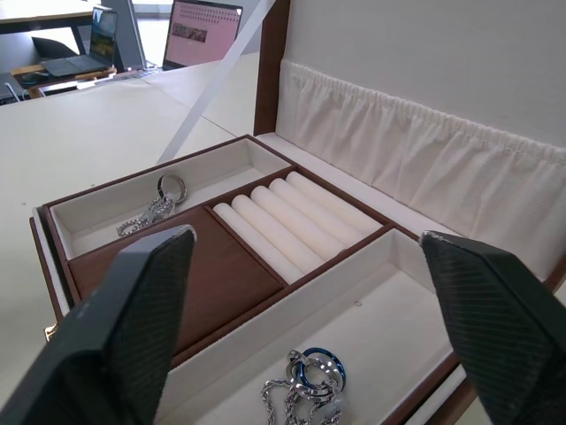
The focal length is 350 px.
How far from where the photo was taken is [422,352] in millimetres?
159

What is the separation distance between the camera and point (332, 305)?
179mm

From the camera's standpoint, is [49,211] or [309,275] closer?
[309,275]

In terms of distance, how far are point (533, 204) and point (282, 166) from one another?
15.4cm

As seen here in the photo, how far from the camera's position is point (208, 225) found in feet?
0.627

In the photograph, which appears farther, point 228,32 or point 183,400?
point 228,32

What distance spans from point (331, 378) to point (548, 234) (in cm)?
11.9

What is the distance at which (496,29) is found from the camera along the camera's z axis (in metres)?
0.155

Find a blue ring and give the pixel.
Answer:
[317, 370]

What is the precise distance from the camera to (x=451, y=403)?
0.114m

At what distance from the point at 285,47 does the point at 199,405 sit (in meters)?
0.245

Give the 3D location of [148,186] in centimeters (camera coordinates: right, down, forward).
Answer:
(-9.5, -1.8, 24.5)

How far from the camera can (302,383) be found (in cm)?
14.5

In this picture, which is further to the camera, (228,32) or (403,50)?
(228,32)

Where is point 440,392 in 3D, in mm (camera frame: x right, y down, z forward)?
(55, 62, 117)

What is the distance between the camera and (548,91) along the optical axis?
0.145m

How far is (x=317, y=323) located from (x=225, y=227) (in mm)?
70

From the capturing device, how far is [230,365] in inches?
5.85
